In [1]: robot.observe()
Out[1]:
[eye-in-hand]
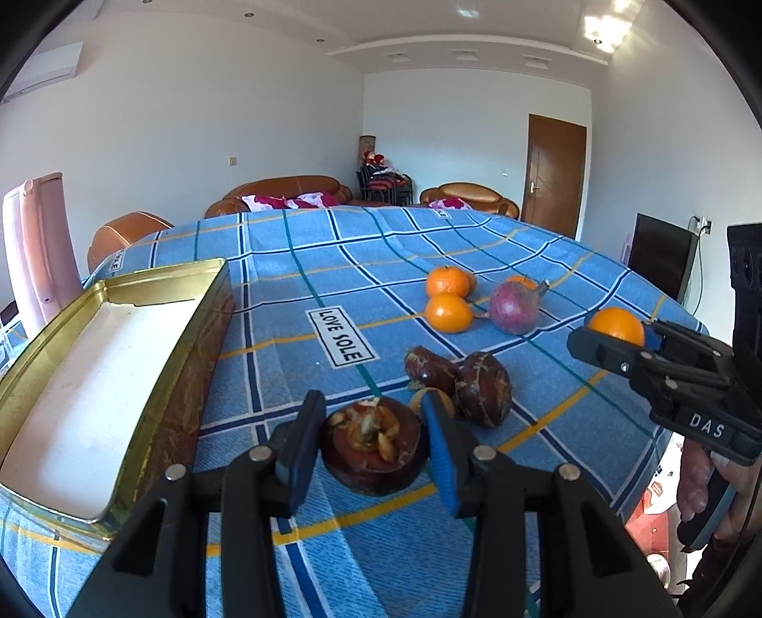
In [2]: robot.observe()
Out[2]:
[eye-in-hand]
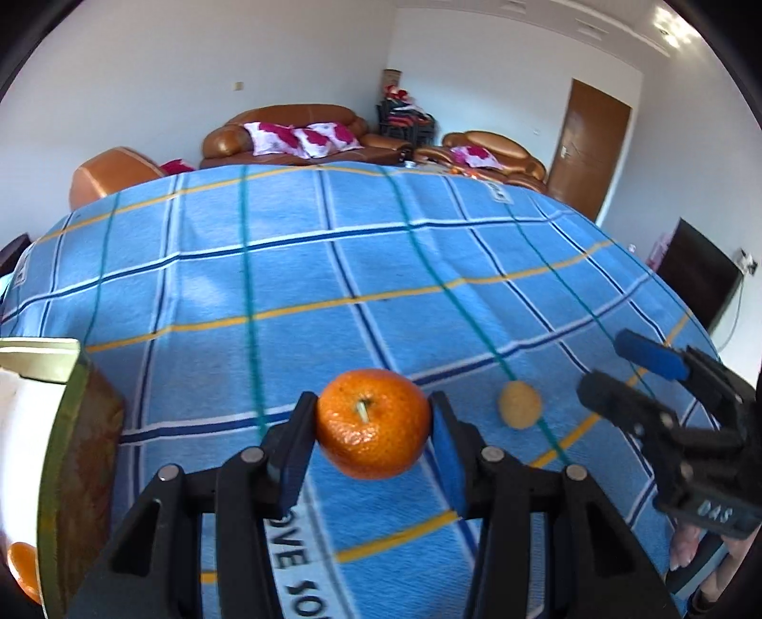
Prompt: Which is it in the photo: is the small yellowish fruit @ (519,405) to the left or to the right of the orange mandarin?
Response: right

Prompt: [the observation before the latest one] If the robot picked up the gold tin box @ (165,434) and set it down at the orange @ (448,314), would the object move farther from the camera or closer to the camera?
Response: farther

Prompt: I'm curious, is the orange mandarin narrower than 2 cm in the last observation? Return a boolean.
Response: False

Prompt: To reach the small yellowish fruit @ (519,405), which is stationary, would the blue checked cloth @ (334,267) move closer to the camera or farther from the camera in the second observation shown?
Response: closer

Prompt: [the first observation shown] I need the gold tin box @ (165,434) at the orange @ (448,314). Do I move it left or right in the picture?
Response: right

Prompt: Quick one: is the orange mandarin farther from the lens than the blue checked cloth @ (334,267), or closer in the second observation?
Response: closer

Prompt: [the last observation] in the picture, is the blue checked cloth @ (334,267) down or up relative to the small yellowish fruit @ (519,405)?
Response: up

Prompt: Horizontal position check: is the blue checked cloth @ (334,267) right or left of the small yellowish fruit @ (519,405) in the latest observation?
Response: left

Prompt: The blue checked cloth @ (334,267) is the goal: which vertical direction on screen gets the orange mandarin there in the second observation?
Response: up

